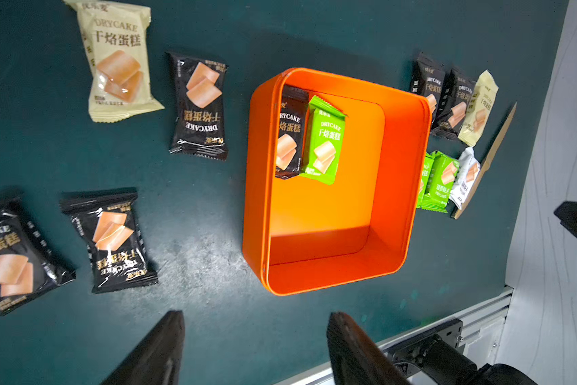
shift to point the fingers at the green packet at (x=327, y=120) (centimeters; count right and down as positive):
7, -5
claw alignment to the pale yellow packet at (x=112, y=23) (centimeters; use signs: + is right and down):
-10, -12
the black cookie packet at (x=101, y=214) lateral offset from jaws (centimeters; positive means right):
-12
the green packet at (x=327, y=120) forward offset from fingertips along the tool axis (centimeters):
18
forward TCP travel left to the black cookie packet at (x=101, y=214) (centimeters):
9
